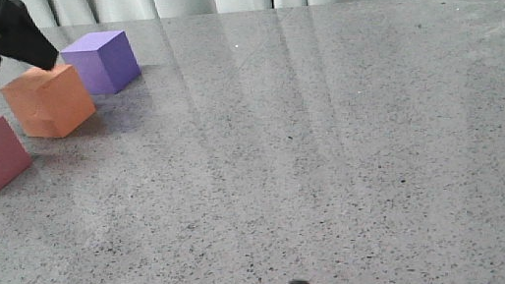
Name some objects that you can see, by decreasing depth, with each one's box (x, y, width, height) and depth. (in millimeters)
1. purple cube: [61, 30, 79, 64]; 610 mm
2. orange cube: [1, 65, 94, 73]; 536 mm

